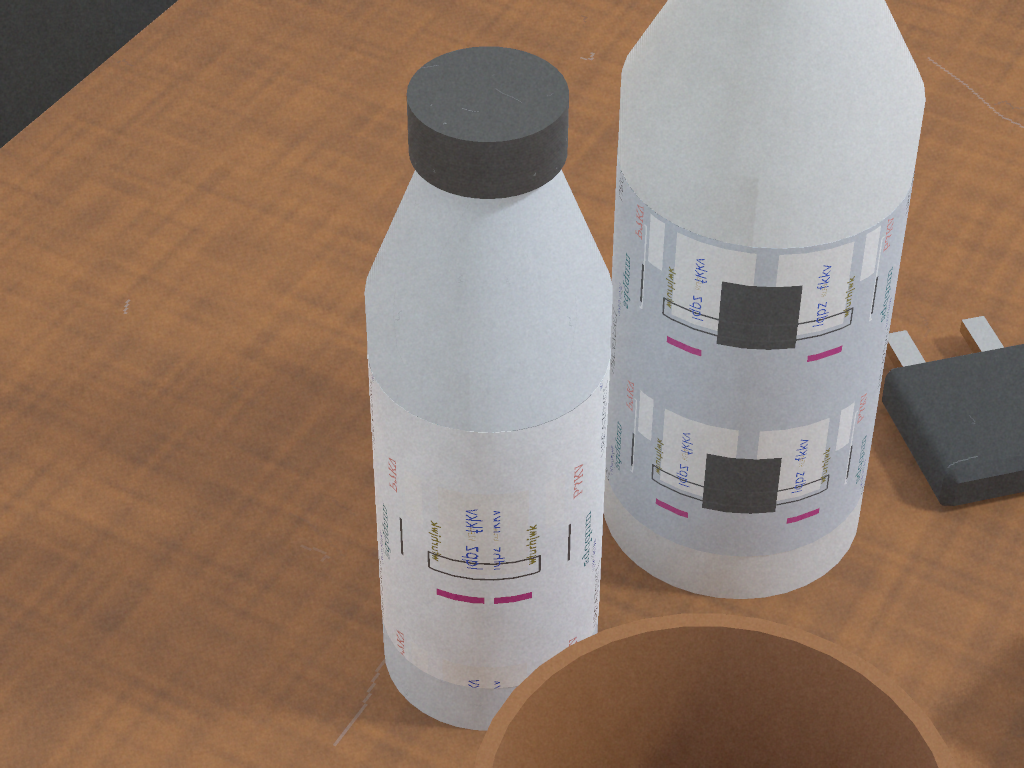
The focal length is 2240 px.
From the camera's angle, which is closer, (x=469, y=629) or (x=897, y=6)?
(x=469, y=629)

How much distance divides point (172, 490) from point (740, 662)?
20.3 cm

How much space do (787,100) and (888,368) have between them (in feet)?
0.54

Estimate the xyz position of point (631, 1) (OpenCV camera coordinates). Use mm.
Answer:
(38, -122, 716)

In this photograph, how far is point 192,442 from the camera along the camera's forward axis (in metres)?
0.57

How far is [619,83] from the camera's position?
0.68 m

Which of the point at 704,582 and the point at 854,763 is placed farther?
the point at 704,582

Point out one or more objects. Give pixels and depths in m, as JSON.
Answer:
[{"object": "bottle", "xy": [487, 390], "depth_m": 0.431}]

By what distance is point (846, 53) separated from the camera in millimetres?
441

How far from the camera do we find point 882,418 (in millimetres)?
576

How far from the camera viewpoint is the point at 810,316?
47.1 cm

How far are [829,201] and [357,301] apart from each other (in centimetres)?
19.1

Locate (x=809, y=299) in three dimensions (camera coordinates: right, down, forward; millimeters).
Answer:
(62, -18, 468)

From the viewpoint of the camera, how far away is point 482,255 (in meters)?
0.42

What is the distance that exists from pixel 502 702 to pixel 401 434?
0.08 m

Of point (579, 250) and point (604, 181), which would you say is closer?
point (579, 250)

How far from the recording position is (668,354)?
1.598ft

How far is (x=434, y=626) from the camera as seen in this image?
48.2 centimetres
